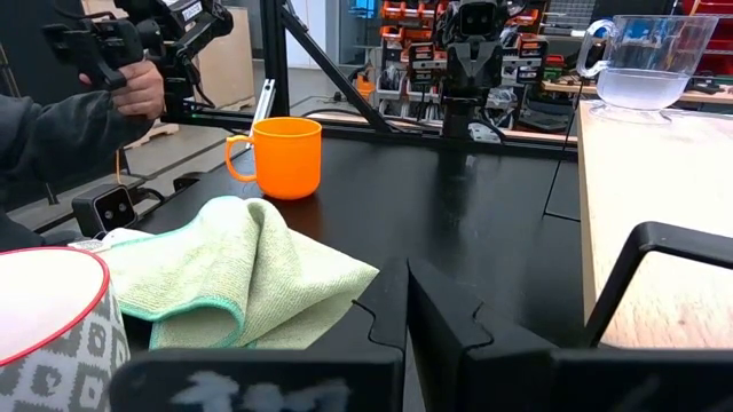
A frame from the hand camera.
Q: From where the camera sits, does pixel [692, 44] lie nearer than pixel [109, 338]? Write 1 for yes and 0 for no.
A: 0
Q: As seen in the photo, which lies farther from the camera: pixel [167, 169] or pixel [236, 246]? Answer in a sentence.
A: I'd go with pixel [167, 169].
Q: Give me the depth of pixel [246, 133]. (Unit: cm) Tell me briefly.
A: Maybe 80.1 centimeters.
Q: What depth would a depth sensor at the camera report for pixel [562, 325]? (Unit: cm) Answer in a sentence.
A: The camera is 30.9 centimeters from pixel [562, 325].
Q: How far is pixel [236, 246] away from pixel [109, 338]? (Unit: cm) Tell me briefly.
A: Estimated: 10.6 centimeters.
